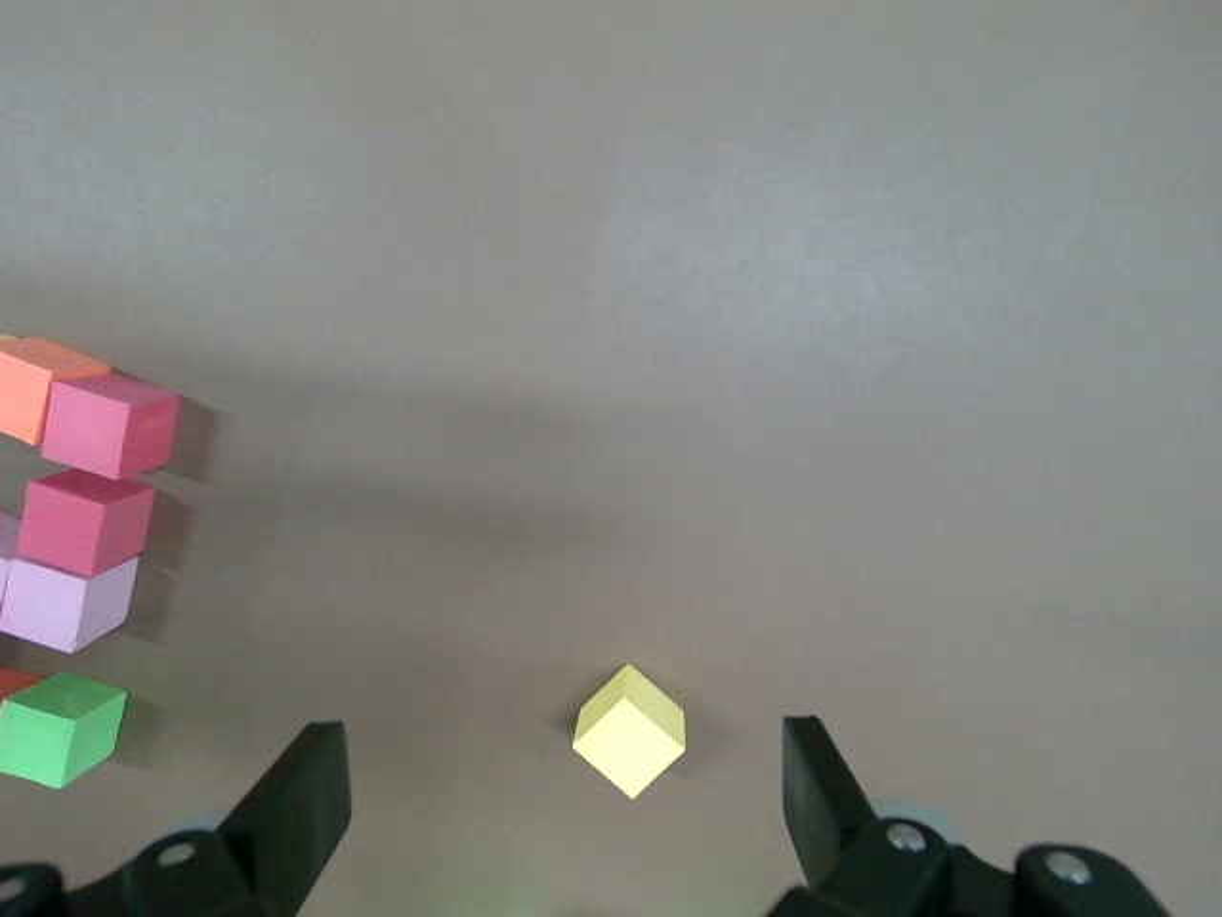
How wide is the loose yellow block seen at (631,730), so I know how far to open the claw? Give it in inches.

My estimate is 3.2in.

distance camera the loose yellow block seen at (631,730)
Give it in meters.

About 0.557m.

